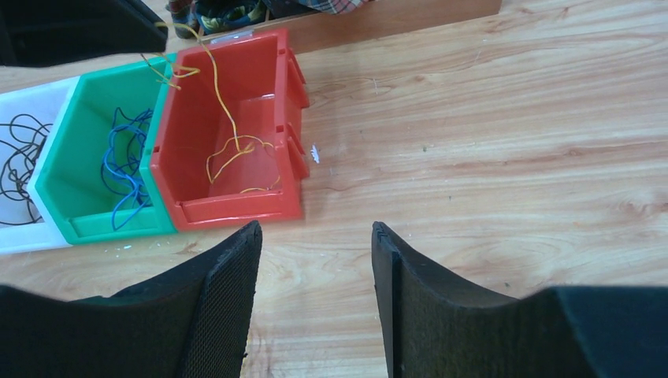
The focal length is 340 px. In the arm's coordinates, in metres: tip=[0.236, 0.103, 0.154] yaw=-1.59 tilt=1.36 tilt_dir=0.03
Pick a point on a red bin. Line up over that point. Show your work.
Red bin: pixel (239, 206)
Going straight down, the gripper lands at: (366, 294)
Error right in the picture ≈ -0.101 m
Error up in the picture ≈ 0.071 m
Picture right, in the arm's axes = (cos(yaw), sin(yaw)) = (cos(-1.59), sin(-1.59)) = (-0.019, -1.000)
Picture up, in the arm's axes = (-sin(yaw), cos(yaw)) = (1.000, -0.019)
Move = error right * picture right + error up * picture up = -0.101 * (-0.019, -1.000) + 0.071 * (1.000, -0.019) = (0.073, 0.100) m
Target = tip + move = (0.236, 0.103) + (0.073, 0.100) = (0.309, 0.203) m
Distance to move = sqrt(0.073^2 + 0.100^2) = 0.124 m
Lined up to begin with (within 0.02 m)? 0.124 >= 0.02, so no
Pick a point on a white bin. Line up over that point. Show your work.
White bin: pixel (27, 237)
Going straight down, the gripper lands at: (366, 294)
Error right in the picture ≈ -0.334 m
Error up in the picture ≈ 0.061 m
Picture right, in the arm's axes = (cos(yaw), sin(yaw)) = (cos(-1.59), sin(-1.59)) = (-0.019, -1.000)
Picture up, in the arm's axes = (-sin(yaw), cos(yaw)) = (1.000, -0.019)
Move = error right * picture right + error up * picture up = -0.334 * (-0.019, -1.000) + 0.061 * (1.000, -0.019) = (0.067, 0.333) m
Target = tip + move = (0.236, 0.103) + (0.067, 0.333) = (0.303, 0.436) m
Distance to move = sqrt(0.067^2 + 0.333^2) = 0.340 m
Lined up to begin with (within 0.02 m)? 0.340 >= 0.02, so no
